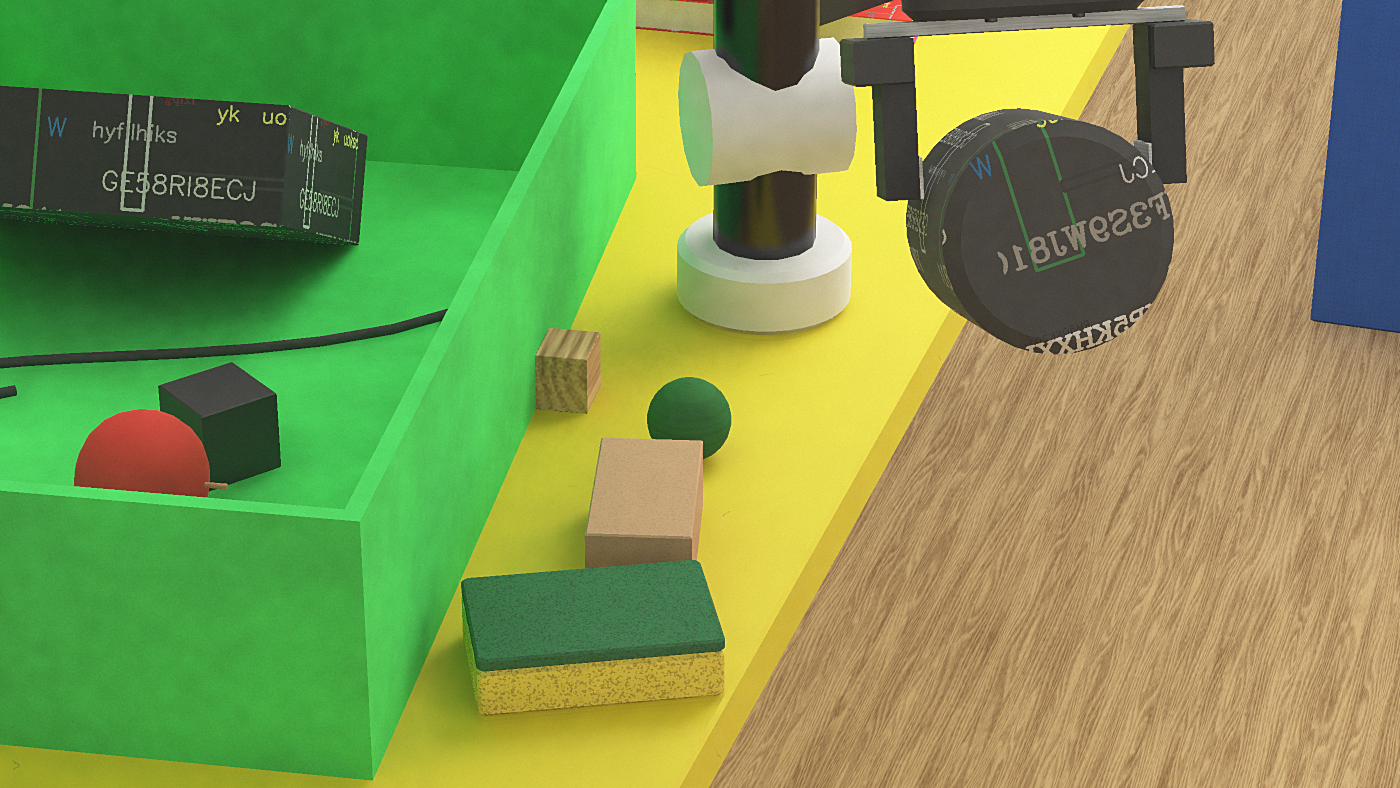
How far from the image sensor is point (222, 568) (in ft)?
4.248

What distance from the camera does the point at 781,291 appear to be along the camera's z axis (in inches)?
65.68

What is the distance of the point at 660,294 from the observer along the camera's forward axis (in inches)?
67.88

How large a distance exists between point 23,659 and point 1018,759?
1677 mm

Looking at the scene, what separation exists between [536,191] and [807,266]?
170 mm

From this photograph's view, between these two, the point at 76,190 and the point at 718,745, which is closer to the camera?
the point at 718,745

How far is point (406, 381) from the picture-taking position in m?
1.630

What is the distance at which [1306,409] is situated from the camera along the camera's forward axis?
11.415 ft

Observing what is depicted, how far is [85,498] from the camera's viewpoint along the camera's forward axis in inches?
50.78

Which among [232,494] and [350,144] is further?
[350,144]

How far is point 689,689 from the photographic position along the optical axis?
54.35 inches

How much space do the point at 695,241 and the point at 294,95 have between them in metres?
0.288

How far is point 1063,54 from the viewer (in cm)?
202.1

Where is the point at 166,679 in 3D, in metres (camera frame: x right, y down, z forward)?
(-0.213, 0.114, 1.324)

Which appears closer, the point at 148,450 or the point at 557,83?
the point at 148,450

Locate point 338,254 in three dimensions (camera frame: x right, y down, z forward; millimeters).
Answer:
(-192, -74, 1758)

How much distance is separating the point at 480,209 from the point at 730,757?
1.178m
